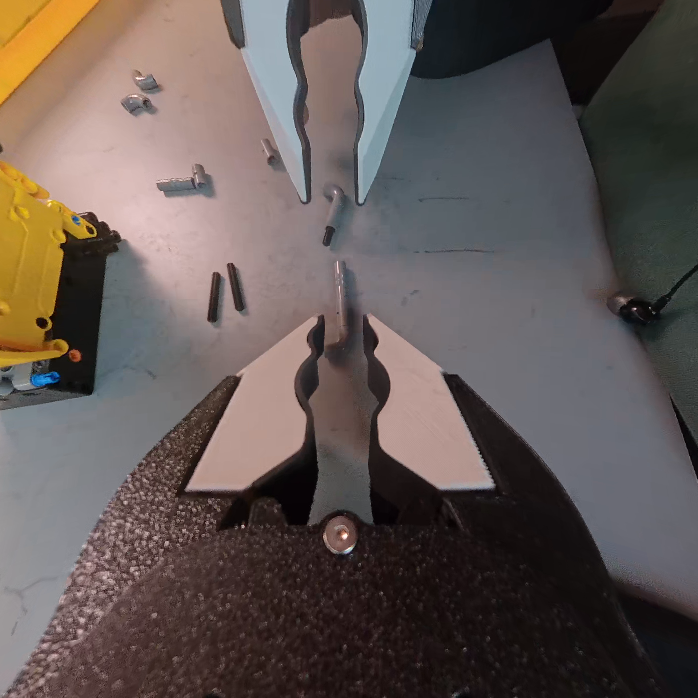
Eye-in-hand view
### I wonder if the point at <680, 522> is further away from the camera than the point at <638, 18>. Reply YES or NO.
NO

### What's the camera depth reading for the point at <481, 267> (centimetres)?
17 cm

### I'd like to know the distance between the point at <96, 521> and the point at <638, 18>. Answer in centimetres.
48 cm

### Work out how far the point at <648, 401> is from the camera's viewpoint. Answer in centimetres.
14 cm

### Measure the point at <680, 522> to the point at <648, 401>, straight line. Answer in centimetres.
5 cm

